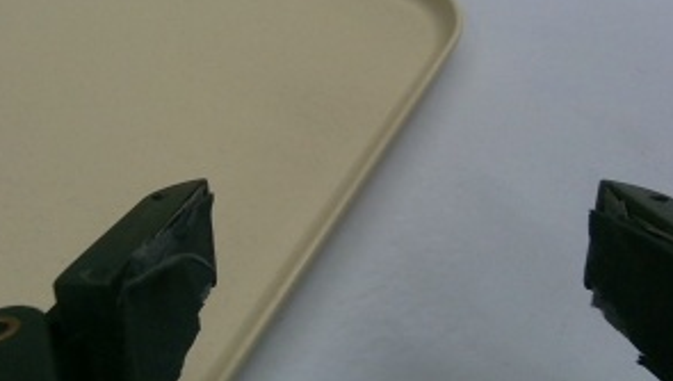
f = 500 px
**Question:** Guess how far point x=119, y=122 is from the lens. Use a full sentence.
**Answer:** Relative to the camera, point x=119, y=122 sits at a depth of 19.6 cm.

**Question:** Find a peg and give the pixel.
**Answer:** This image doesn't seem to have a peg in it.

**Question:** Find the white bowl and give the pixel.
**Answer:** I can't spot any white bowl.

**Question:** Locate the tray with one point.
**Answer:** x=103, y=78

